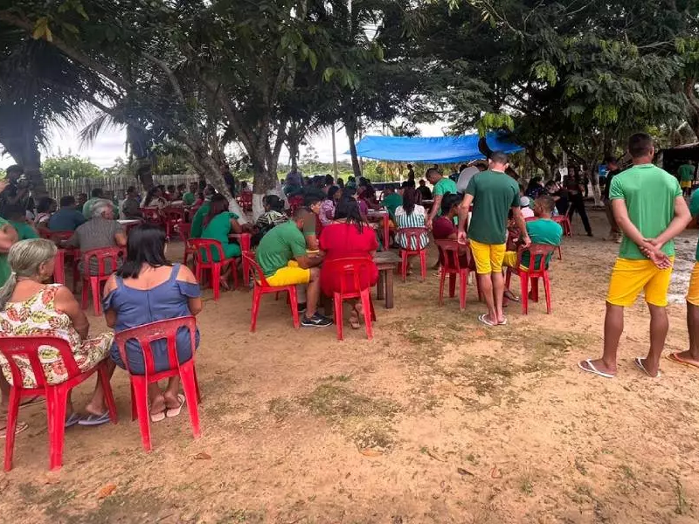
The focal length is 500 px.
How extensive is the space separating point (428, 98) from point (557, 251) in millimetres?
3479

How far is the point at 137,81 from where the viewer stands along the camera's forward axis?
27.8 feet

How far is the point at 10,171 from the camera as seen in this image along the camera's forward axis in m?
9.90

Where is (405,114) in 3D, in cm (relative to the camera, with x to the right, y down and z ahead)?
(115, -296, 1002)

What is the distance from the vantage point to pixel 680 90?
32.0ft

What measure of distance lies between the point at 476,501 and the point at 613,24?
1032 centimetres

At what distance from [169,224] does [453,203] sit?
6338mm

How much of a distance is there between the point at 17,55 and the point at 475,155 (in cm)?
1210

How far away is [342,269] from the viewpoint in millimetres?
4293

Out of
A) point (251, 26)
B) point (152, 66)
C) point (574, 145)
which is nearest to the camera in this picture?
point (251, 26)

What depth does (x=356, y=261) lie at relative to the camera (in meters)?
4.29

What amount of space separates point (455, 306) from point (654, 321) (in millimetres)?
2273

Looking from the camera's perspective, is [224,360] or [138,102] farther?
[138,102]

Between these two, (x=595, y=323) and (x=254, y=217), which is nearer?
(x=595, y=323)

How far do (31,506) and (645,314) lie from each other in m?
5.01

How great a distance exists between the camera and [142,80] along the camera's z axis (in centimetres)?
863

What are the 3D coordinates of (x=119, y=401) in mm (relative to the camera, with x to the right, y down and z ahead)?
(-1548, 943, 3513)

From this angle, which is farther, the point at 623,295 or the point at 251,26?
the point at 251,26

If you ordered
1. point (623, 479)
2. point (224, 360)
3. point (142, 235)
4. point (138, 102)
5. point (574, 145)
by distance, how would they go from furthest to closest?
point (574, 145)
point (138, 102)
point (224, 360)
point (142, 235)
point (623, 479)

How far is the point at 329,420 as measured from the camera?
3.09 metres

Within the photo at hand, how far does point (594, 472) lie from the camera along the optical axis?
8.01 feet

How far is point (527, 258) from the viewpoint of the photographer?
4.82 metres

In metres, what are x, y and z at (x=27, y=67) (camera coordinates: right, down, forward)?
(-5.24, -3.18, 8.60)
